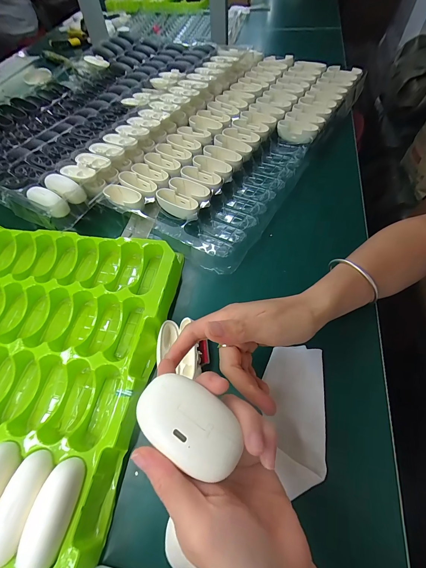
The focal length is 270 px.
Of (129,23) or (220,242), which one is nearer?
(220,242)

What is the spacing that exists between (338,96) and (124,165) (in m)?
0.42

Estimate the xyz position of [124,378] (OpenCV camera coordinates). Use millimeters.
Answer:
(-83, 88, 247)

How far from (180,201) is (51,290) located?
0.21 m

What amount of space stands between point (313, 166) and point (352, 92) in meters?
0.23

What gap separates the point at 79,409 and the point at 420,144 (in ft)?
4.95

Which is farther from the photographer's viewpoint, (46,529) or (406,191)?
(406,191)

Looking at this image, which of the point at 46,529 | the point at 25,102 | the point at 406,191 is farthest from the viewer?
the point at 406,191

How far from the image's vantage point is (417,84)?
1.15 meters

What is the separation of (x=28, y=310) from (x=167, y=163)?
11.78 inches

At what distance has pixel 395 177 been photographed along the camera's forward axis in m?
1.26

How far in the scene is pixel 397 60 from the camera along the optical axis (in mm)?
1260

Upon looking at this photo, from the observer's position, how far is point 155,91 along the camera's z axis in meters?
0.54

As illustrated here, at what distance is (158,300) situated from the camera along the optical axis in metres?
0.29

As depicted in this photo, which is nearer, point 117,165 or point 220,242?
point 220,242

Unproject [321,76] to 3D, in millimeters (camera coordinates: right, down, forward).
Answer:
(228, -435, 557)

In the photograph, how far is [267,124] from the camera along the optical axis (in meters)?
0.47

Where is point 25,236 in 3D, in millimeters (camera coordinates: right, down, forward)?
(-256, -64, 362)

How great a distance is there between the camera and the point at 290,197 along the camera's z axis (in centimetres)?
40.7

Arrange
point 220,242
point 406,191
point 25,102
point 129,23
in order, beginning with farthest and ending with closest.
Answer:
point 406,191 → point 129,23 → point 25,102 → point 220,242

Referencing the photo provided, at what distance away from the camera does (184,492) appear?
0.14m

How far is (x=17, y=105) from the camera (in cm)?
55.2

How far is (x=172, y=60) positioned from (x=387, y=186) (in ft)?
3.72
